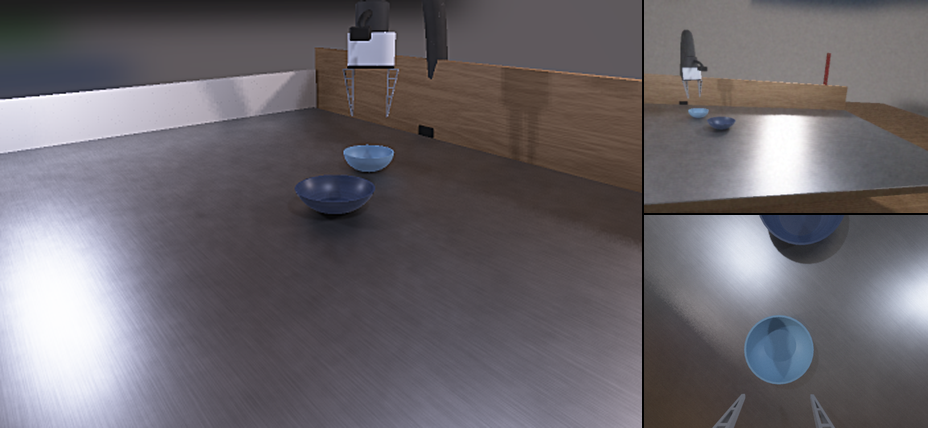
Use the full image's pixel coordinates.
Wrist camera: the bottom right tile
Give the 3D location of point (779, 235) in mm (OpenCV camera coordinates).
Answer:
(-10, -137, 233)

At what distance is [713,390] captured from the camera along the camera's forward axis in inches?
10.48

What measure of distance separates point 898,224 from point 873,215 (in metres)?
0.046

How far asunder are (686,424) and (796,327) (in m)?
0.269

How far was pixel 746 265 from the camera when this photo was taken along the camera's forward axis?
0.259m

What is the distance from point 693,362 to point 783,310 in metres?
0.187

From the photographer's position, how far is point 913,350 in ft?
0.846

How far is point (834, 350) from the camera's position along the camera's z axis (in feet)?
0.854

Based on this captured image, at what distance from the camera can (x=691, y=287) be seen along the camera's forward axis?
26.2cm

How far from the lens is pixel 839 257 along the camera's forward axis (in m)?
0.256

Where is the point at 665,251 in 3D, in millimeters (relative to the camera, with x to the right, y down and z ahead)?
(-213, -124, 261)

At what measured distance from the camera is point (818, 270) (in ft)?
0.843

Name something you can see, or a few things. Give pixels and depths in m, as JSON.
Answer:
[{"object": "bowl", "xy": [779, 349], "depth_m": 0.258}]

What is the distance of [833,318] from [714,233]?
0.851ft

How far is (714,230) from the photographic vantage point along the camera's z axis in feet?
0.848
